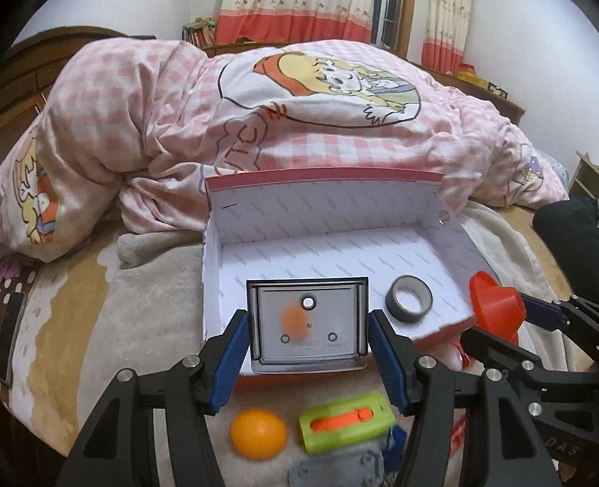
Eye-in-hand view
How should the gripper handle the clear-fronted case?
Hold it gently by its sides

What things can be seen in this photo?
Grippers, clear-fronted case, open box, tape roll, orange ball, red cone-like object, green and orange item, duvet, curtains

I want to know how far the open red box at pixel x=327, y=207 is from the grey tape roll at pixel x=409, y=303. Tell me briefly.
Around 137 mm.

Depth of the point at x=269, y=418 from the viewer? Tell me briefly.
That's 127 mm.

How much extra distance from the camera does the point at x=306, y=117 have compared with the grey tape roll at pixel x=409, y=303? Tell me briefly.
Roughly 37 mm farther from the camera.

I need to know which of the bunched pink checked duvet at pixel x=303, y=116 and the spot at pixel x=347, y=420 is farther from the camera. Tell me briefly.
The bunched pink checked duvet is further away.

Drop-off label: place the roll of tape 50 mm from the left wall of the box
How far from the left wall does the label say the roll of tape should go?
50 mm

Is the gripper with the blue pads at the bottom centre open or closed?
Partly open, around a clear-fronted case

